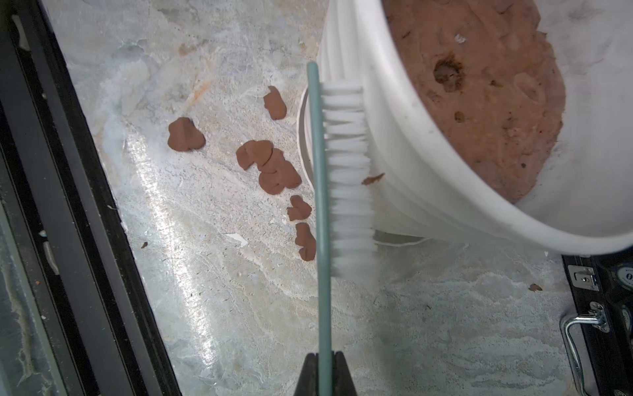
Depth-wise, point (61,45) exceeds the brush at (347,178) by 3.6 inches.
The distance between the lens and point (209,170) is 7.9 inches.
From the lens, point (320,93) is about 3.1 inches away.
